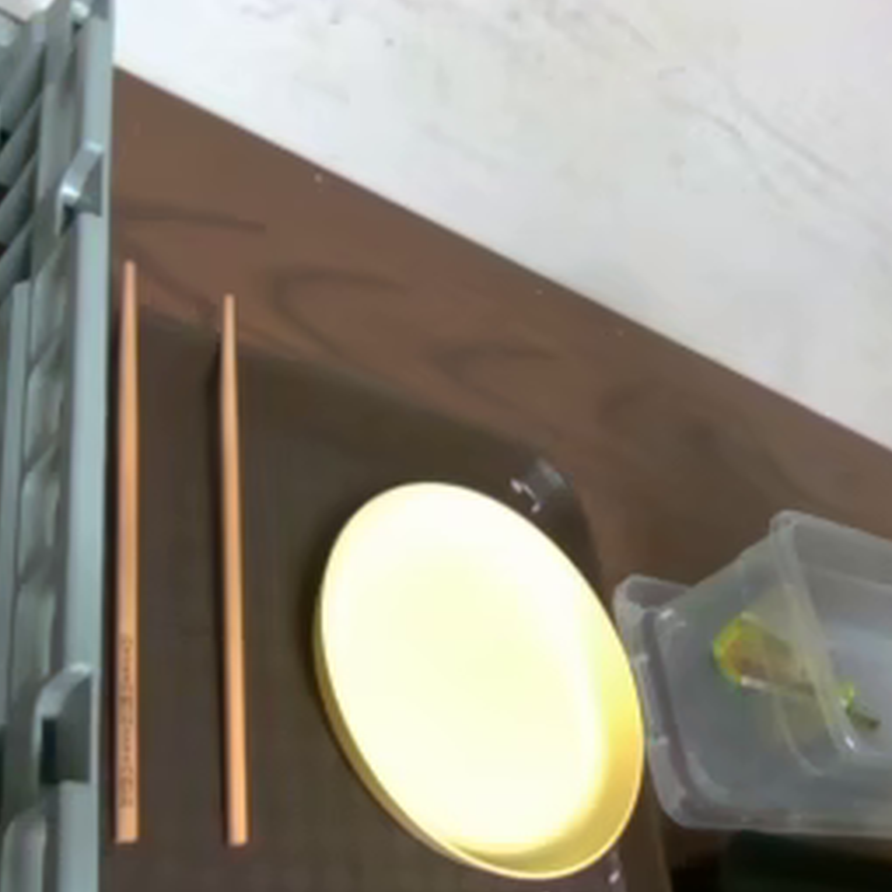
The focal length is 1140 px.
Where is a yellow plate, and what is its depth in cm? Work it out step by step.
Pixel: (480, 697)
Edge pixels: (381, 495), (569, 871)
Span in the image = sqrt((569 - 381)^2 + (871 - 495)^2) = 420 px
Actual span ≈ 18.4 cm
Distance from the camera = focal length * actual span / span in the image = 1140 * 18.4 / 420 = 49.9 cm
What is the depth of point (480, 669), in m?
0.517
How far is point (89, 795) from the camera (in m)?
0.280
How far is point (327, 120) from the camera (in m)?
0.589
